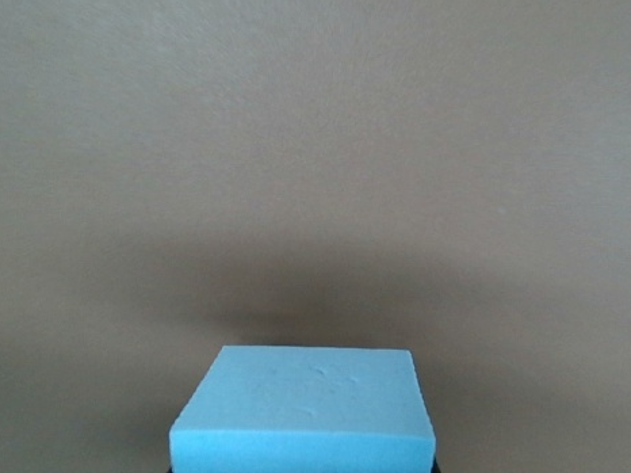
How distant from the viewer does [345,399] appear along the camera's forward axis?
128mm

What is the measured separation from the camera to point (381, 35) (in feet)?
0.606

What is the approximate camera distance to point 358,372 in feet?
0.471

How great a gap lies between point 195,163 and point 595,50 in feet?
0.501

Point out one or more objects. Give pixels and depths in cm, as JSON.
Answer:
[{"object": "blue block", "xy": [301, 439], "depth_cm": 11.4}]

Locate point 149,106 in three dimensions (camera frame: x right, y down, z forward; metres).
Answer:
(-0.056, -0.044, 0.183)

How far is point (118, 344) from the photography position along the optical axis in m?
0.200

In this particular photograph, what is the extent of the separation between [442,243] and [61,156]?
0.461 ft

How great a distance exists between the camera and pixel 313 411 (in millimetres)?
122

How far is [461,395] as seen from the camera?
8.59 inches

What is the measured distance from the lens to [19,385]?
200 millimetres

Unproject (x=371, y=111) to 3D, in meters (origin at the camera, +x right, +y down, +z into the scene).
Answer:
(0.020, -0.045, 0.190)

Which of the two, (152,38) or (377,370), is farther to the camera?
(152,38)

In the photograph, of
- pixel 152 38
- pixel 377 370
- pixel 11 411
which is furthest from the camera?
pixel 11 411

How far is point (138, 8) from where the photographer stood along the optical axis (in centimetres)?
17.7

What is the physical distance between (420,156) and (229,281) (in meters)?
0.085

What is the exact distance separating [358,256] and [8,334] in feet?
0.432

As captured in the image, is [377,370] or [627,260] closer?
[377,370]
